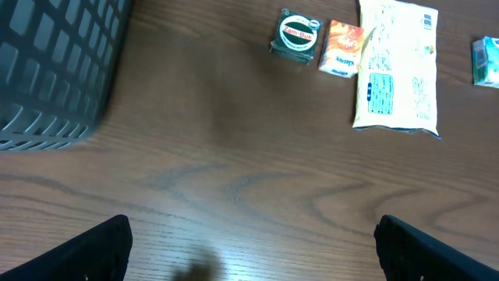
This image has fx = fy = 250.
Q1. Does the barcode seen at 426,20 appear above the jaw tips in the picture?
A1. Yes.

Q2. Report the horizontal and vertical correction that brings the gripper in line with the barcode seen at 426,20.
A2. Right: 26.4 cm, then up: 6.9 cm.

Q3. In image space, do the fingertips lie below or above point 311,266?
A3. Above.

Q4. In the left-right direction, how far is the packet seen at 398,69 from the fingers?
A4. Right: 21.2 cm.

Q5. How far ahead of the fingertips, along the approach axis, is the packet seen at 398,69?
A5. 30.2 cm.

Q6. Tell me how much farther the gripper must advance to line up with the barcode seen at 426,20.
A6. 34.8 cm.

